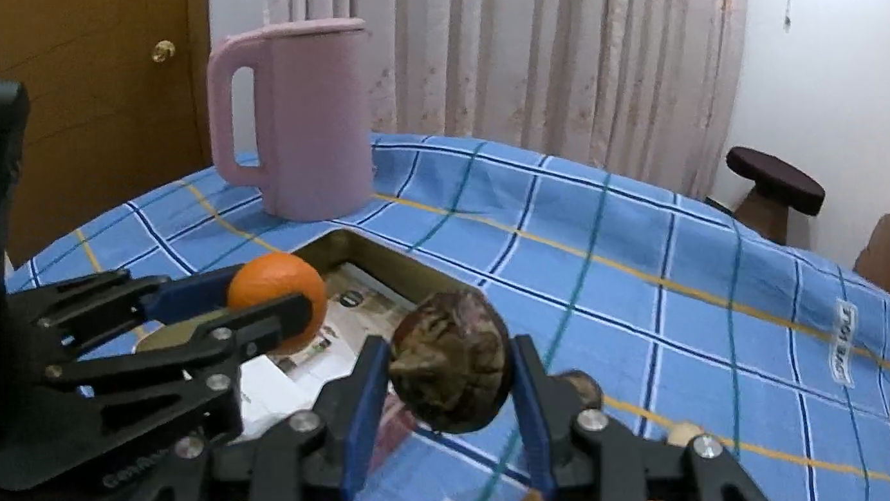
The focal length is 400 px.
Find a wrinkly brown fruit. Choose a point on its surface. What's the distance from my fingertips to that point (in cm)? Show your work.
Where the fingertips would meet: pixel (448, 357), depth ≈ 12.9 cm
Wrinkly brown fruit: pixel (451, 372), depth ≈ 9.8 cm
Forward = object depth - fingertip depth = 9.8 - 12.9 = -3.1 cm
Right of the fingertips ≈ 0.1 cm
Down from the fingertips ≈ -0.5 cm
Distance = sqrt(forward^2 + right^2 + down^2) = sqrt((-3.1)^2 + 0.1^2 + (-0.5)^2) = 3.1 cm
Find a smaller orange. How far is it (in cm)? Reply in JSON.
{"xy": [269, 276], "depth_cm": 15.7}
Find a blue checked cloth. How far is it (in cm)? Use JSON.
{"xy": [630, 283], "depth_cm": 33.8}
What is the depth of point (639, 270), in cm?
34.8
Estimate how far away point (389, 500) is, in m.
0.175
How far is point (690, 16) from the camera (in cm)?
141.2
